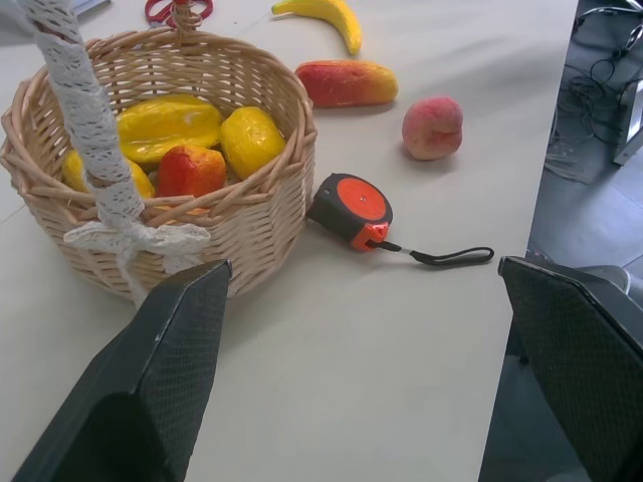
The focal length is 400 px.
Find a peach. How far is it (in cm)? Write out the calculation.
Position in the image: (432, 126)
Opposite edges: (432, 97), (432, 159)
Apparent size = 159 - 97 = 62 px
True size ~ 5.4 cm
Depth = focal length * true size / apparent size = 400 * 5.4 / 62 = 34.8 cm
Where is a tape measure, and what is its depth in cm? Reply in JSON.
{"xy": [349, 206], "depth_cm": 29.7}
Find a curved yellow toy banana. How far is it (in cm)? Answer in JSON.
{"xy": [343, 24], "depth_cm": 53.6}
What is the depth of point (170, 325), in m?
0.066
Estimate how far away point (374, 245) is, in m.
0.302
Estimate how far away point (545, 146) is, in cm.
41.4
